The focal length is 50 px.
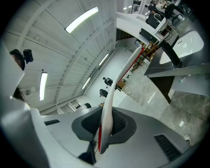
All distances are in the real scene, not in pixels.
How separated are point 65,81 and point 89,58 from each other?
1.942 m

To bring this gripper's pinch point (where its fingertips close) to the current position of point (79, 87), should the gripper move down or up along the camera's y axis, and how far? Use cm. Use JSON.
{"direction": "down", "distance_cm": 37.2}

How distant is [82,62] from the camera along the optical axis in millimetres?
2565

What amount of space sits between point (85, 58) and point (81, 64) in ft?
1.357

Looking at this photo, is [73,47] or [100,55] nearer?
[73,47]

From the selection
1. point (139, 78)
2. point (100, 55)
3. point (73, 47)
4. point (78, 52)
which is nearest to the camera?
point (73, 47)

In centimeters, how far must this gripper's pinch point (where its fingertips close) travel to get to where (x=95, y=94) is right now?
517.6

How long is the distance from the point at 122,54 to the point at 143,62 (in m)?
2.341

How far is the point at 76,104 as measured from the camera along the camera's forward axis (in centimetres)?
372.7

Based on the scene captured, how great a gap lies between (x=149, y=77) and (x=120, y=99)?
90.3 centimetres

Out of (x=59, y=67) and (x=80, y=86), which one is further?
(x=80, y=86)

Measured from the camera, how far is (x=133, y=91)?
6.455 feet

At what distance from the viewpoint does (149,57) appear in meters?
1.877

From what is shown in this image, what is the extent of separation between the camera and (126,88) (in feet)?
10.005

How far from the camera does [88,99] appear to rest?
498.4cm

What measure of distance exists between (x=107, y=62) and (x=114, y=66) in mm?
848

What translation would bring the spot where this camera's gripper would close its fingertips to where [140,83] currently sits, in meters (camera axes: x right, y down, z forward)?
(1.483, 0.004, 1.783)

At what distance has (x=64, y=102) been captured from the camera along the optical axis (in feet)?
9.575

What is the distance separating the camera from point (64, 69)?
1.817m

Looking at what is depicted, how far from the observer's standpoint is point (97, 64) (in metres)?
4.112

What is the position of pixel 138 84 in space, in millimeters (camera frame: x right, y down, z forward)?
(1452, 101, 1950)

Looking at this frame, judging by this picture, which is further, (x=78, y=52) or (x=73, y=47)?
(x=78, y=52)

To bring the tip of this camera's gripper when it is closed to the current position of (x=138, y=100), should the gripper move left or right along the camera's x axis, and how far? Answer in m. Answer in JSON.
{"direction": "right", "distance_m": 1.036}

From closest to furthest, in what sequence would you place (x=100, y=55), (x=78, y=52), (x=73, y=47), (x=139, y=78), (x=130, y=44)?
1. (x=73, y=47)
2. (x=78, y=52)
3. (x=139, y=78)
4. (x=100, y=55)
5. (x=130, y=44)

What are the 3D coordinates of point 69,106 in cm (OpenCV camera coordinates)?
(-275.9, 181.8, 306.9)

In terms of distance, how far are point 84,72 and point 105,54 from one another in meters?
2.323

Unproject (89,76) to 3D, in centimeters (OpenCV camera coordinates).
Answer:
(-144.8, -56.2, 435.0)
